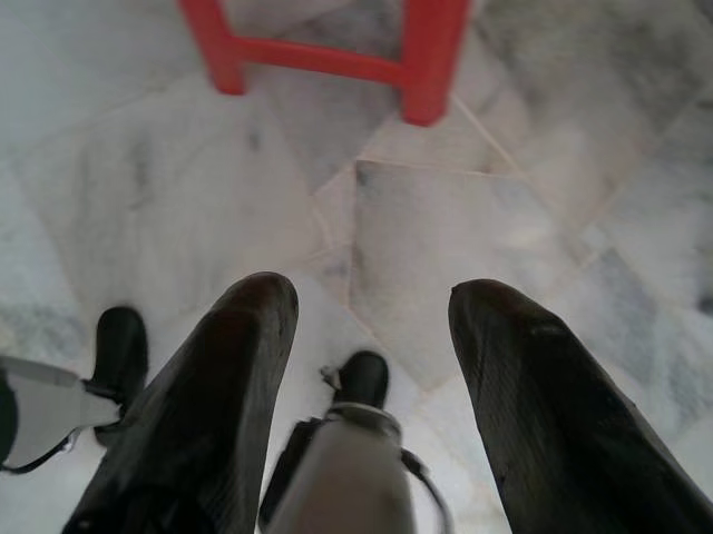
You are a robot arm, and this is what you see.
### Tell me the distance from the viewpoint to the point at (110, 398).
(A) 24.5 centimetres
(B) 53.8 centimetres
(C) 36.3 centimetres
(D) 16.5 centimetres
B

### Need depth of the point at (127, 187) from the camera.
(A) 14.6 centimetres
(B) 63.5 centimetres
(C) 132.4 centimetres
(D) 30.4 centimetres
B

### Nearer to camera: the point at (52, 346), or the point at (413, 72)?
(A) the point at (52, 346)
(B) the point at (413, 72)
B

### How far is the point at (334, 183) from where the picture was taken?
(A) 37.7 centimetres
(B) 62.9 centimetres
(C) 22.6 centimetres
B

### How much is the distance from the point at (110, 398) to the point at (127, 187)?
(A) 63.0 centimetres
(B) 29.3 centimetres
B

### Judge whether the point at (153, 226) lies more than 100 centimetres away from the camera.
(A) No
(B) Yes
A

### Guess how far the point at (622, 227) is from the lens.
(A) 31.2 centimetres
(B) 62.1 centimetres
B

